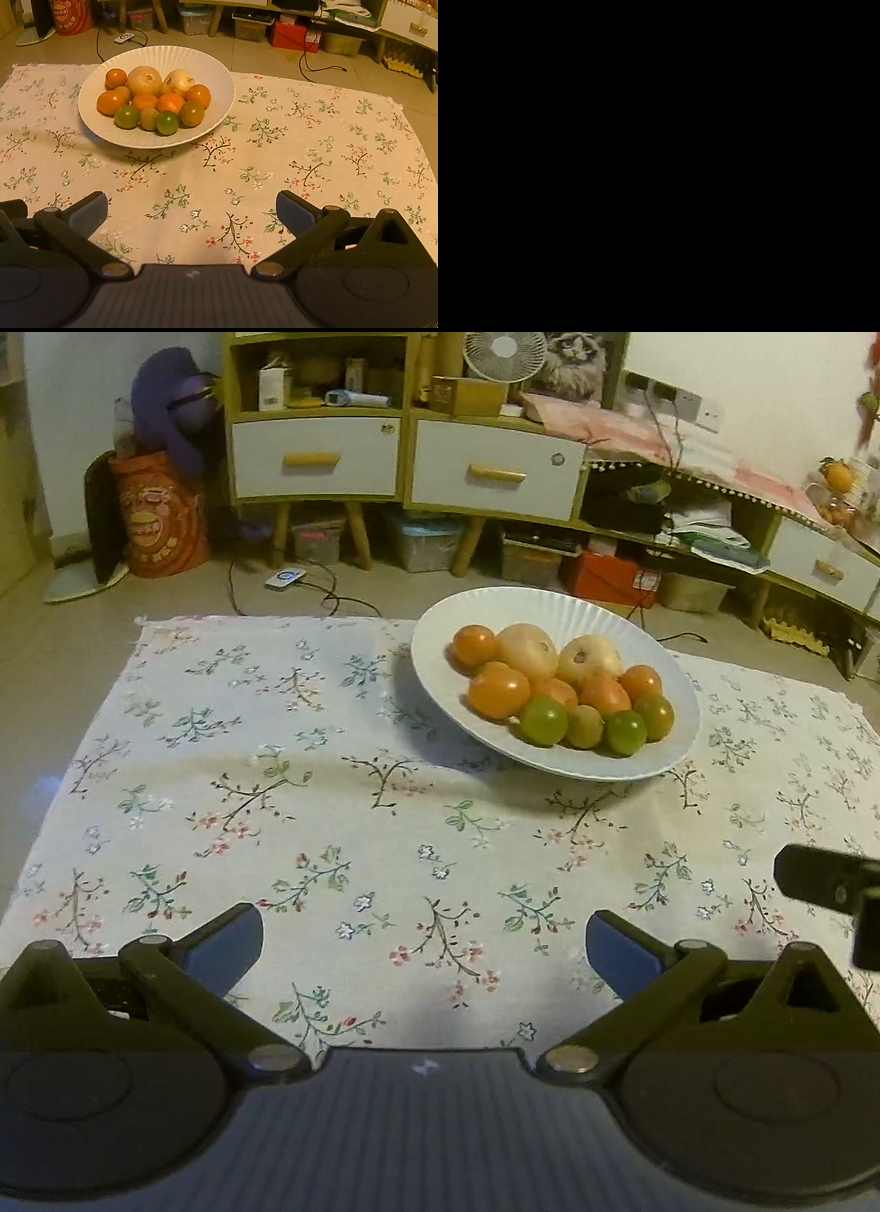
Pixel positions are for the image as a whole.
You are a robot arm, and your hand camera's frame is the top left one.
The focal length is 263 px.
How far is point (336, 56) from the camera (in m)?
1.08
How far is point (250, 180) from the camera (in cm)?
28.6
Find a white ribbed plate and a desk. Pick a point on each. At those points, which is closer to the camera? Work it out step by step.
White ribbed plate: pixel (222, 77), depth ≈ 36.1 cm
Desk: pixel (317, 140), depth ≈ 32.2 cm
Comparison: 32.2 < 36.1
Closer to the camera: desk
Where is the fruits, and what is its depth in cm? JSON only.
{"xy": [152, 101], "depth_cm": 33.1}
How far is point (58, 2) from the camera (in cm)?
109.6
